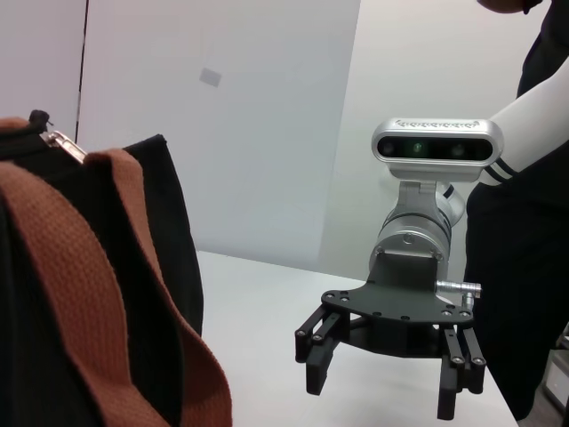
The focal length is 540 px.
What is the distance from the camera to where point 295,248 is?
2.764ft

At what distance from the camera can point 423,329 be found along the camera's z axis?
0.318 meters

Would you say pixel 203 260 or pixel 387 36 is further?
pixel 387 36

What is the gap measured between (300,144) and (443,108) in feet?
3.216

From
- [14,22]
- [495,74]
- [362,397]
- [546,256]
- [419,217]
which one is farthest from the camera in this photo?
[495,74]

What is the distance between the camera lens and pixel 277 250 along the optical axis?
84.6 cm

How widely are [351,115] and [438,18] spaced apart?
37.0 centimetres

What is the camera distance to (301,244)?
2.756 ft

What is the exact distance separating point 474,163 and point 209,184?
1.765 ft

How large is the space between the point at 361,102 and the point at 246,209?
95.4 centimetres

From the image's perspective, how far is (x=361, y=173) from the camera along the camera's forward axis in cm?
171.4

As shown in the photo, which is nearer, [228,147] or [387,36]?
[228,147]

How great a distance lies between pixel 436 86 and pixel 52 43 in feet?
3.941

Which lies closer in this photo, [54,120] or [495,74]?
[54,120]

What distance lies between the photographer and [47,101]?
0.751 m

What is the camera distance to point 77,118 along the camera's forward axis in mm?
838

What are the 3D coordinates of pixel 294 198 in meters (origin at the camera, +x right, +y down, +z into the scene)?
(0.025, -0.026, 0.828)

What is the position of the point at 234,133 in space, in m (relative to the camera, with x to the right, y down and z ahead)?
(-0.067, -0.124, 0.819)

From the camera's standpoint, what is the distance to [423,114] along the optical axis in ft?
5.440

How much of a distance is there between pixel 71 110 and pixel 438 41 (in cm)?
117.2

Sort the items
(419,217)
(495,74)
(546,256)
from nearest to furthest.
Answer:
(419,217) < (546,256) < (495,74)

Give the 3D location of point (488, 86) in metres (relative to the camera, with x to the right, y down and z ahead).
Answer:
(0.620, -0.382, 1.614)

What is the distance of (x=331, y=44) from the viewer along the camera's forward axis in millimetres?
776
